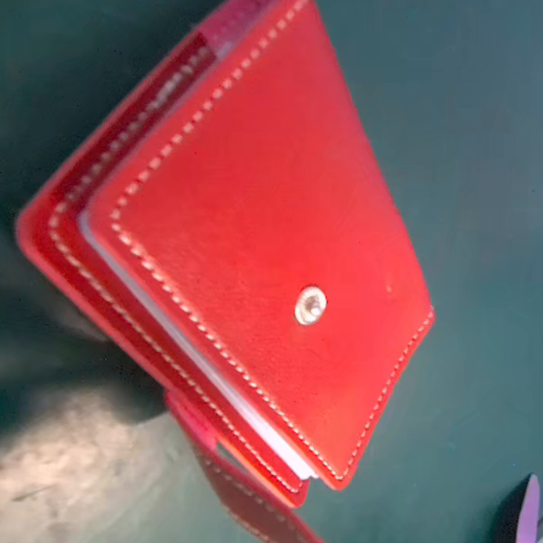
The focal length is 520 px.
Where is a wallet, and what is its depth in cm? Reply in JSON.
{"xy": [213, 226], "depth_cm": 9.7}
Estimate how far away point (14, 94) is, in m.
0.09
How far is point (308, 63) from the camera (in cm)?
10.7
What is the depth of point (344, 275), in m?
0.13
